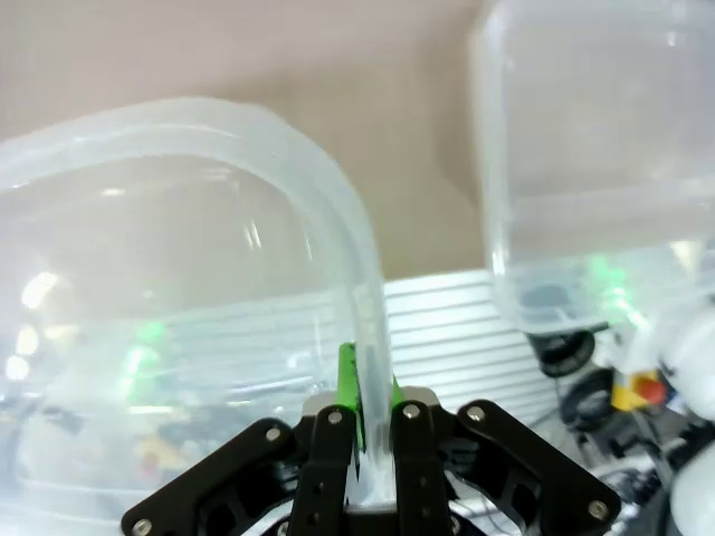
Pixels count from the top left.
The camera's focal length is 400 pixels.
Input: Is the smaller tub near (592, 168) nearer to the camera than pixel (440, 340), or the other way round?
Output: Of pixel (440, 340) and the smaller tub near (592, 168), the shallower in depth is the smaller tub near (592, 168).
Input: Of pixel (564, 427) and pixel (412, 156), which has the smaller depth?
Output: Of pixel (564, 427) and pixel (412, 156), the shallower in depth is pixel (412, 156).
Input: For this image, determine the depth of pixel (40, 93).
Output: The distance from the camera to pixel (40, 93) is 228 mm.
Input: Which object lies further away from the lens, pixel (292, 76) or pixel (383, 197)?
Output: Between pixel (292, 76) and pixel (383, 197), the one lying at greater depth is pixel (383, 197).
Input: I want to know how far the smaller tub near (592, 168) is from pixel (412, 156).
Output: Straight-line distance, the smaller tub near (592, 168) to pixel (412, 156): 149 mm.
Input: From this vantage point, how far off is pixel (76, 51)?
Output: The camera sees pixel (76, 51) at a depth of 216 mm.
